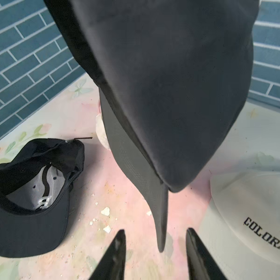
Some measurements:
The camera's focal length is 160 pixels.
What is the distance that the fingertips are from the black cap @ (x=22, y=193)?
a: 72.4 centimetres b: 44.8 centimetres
b
